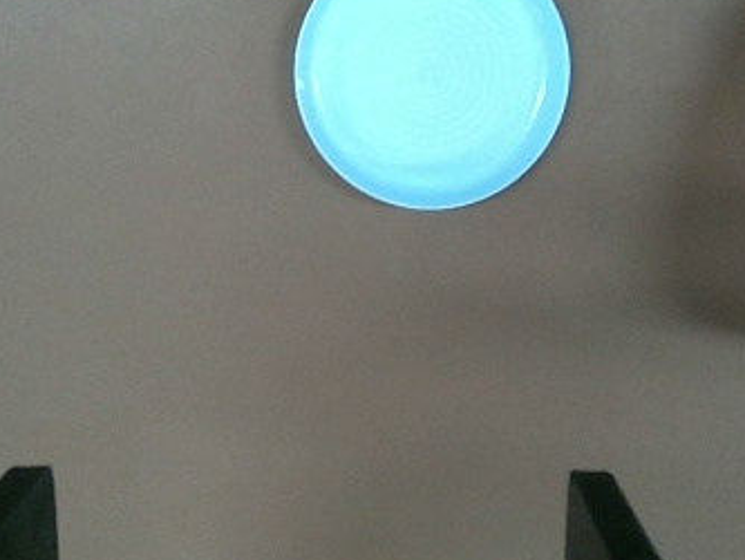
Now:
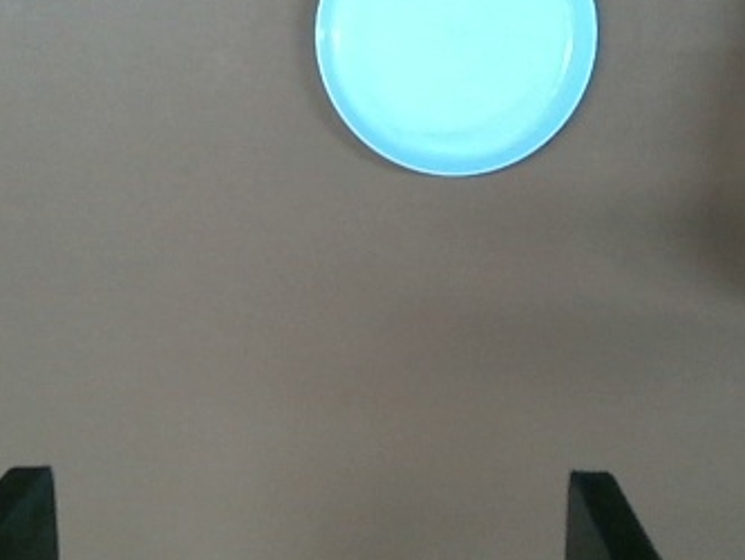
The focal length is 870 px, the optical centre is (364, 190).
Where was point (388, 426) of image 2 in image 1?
[363, 451]
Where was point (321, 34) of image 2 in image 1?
[299, 70]
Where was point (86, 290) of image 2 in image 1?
[66, 317]
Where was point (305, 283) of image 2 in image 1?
[283, 311]
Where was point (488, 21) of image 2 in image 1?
[464, 58]
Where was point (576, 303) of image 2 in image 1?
[547, 332]
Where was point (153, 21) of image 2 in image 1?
[134, 54]
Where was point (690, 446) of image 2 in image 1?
[656, 471]
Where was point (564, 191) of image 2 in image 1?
[537, 224]
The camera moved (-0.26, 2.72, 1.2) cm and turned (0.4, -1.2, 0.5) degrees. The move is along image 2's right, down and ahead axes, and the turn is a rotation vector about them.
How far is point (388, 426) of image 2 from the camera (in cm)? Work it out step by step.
Same point in image 1: (363, 451)
Lens distortion: small
Without the rotation = (363, 451) rotated by (-0.4, 1.2, -0.5) degrees = (384, 458)
Shift in y = 458 − 426 = 32 px
Pixels from centre = 458 − 190 = 268 px
Depth = (focal length × move down − pixels from centre × move ahead) / shift = (870 × 2.72 − 268 × 1.2) / 32 = (2366.4 − 321.6) / 32 = 2044.8 / 32 = 63.9 cm
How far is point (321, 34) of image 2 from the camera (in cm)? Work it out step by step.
Same point in image 1: (299, 70)
Lens distortion: small
Without the rotation = (299, 70) rotated by (-0.4, 1.2, -0.5) degrees = (316, 77)
Shift in y = 77 − 34 = 43 px
Pixels from centre = 77 − 190 = -113 px
Depth = (focal length × move down − pixels from centre × move ahead) / shift = (870 × 2.72 − (-113) × 1.2) / 43 = (2366.4 − (-135.6)) / 43 = 2502 / 43 = 58.2 cm
